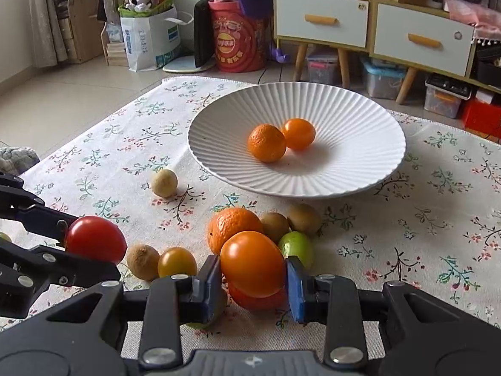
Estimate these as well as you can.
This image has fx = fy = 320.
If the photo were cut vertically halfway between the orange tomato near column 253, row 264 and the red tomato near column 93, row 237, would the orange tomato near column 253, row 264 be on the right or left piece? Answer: Right
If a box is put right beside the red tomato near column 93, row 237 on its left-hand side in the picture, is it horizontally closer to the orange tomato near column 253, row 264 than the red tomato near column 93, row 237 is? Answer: No
